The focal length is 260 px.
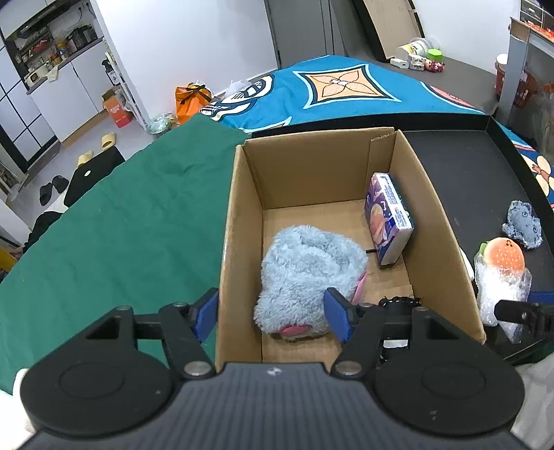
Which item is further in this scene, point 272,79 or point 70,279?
point 272,79

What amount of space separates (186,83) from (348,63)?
1028 millimetres

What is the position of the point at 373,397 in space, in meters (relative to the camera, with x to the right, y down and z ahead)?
(0.023, 0.039, 0.047)

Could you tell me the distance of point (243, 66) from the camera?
1339 mm

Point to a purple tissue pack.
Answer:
(388, 218)

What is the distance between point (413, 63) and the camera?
1.765ft

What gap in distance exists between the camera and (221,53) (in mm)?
1201

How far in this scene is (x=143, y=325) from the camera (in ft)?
0.279

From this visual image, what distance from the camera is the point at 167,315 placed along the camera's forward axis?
0.087 meters

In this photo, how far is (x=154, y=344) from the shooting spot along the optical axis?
0.757ft

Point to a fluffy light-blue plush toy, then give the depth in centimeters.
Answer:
(308, 273), 16.7 centimeters

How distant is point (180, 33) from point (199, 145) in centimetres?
110.0

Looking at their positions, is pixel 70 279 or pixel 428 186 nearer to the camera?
pixel 428 186

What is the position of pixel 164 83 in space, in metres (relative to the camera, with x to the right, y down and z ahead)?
(-0.572, -0.784, 1.121)

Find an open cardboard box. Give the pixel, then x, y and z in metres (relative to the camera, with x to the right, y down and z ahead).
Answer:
[239, 222], at (-0.025, -0.007, 0.192)

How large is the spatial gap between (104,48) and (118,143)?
1059mm

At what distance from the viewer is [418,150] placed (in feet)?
1.032

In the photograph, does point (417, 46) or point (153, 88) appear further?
point (153, 88)

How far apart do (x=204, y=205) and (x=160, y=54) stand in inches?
47.19

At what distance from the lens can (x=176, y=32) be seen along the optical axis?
970mm
